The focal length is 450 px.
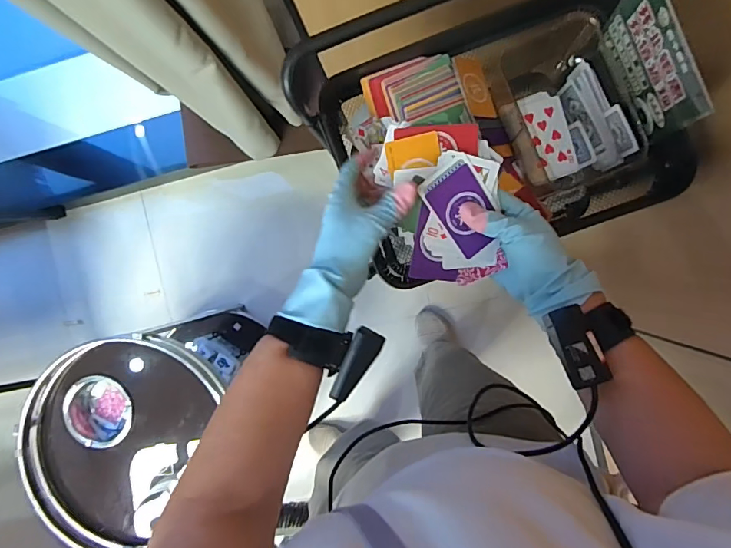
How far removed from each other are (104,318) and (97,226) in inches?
11.67

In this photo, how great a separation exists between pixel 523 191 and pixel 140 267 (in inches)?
48.30

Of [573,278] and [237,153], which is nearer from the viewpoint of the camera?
[573,278]

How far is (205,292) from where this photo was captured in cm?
146.5

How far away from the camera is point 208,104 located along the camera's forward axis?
3.399 feet

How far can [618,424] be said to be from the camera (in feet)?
1.275

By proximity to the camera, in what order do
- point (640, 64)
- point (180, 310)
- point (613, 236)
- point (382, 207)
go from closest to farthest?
point (382, 207) < point (640, 64) < point (613, 236) < point (180, 310)

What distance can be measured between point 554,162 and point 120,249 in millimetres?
1320

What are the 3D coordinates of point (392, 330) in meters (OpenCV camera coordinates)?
(0.080, 0.167, 1.321)

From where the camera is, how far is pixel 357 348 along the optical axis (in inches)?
16.28

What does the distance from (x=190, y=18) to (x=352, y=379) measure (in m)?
0.712

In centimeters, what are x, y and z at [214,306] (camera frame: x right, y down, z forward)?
(-49.5, 10.7, 146.8)

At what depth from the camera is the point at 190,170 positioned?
1.277 metres

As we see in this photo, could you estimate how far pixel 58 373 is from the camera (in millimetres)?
892

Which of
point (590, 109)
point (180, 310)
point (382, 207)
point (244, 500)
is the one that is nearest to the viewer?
point (244, 500)

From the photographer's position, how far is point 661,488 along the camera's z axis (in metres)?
0.355

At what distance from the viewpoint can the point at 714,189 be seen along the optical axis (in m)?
0.564

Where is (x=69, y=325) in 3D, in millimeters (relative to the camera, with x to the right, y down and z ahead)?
(-971, 170, 1468)

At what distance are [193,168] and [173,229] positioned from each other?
10.53 inches

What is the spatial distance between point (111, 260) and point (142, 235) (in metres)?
0.128

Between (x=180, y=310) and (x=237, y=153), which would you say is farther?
(x=180, y=310)

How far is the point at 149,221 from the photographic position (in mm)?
1422

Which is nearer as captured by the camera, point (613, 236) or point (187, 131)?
point (613, 236)
